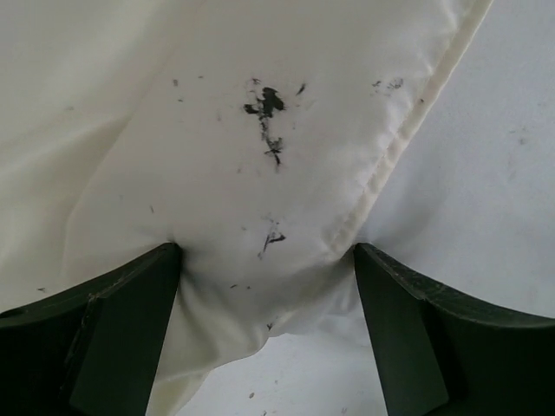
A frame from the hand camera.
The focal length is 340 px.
Operator: Need depth of the wrinkly cream fabric pillowcase at column 255, row 156 from the camera. Tell me briefly.
Robot: About 145 millimeters from the camera.
Operator: how far sideways is the wrinkly cream fabric pillowcase at column 255, row 156 from the tool tip
Tell me briefly.
Robot: About 5 millimeters left.
